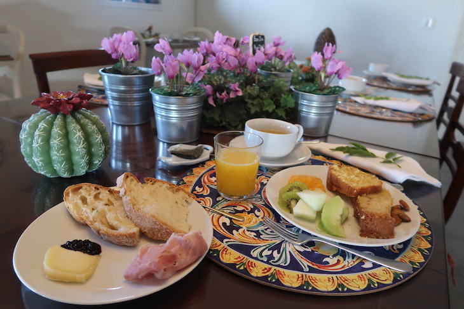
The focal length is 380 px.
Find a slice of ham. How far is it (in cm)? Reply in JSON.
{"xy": [166, 257], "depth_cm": 41.7}
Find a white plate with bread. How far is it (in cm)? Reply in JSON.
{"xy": [106, 267], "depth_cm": 43.7}
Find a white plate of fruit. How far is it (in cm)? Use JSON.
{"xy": [349, 219], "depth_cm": 56.6}
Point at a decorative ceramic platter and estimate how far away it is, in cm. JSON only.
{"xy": [289, 258], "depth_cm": 48.5}
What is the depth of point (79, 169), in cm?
63.3
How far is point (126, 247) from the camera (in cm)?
47.7
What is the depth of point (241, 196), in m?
0.62
